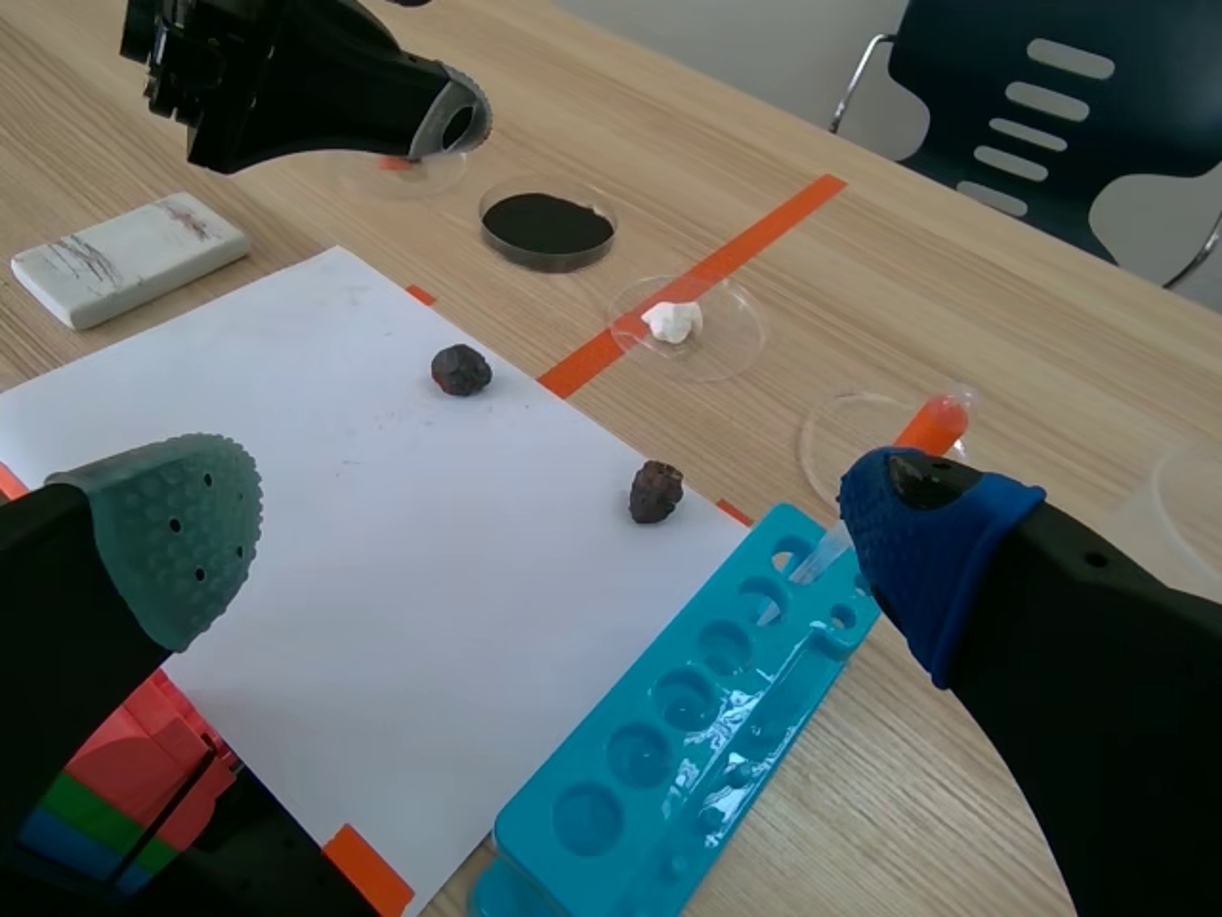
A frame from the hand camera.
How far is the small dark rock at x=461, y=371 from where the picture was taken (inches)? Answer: About 14.6 in.
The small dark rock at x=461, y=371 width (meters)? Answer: About 0.027 m.
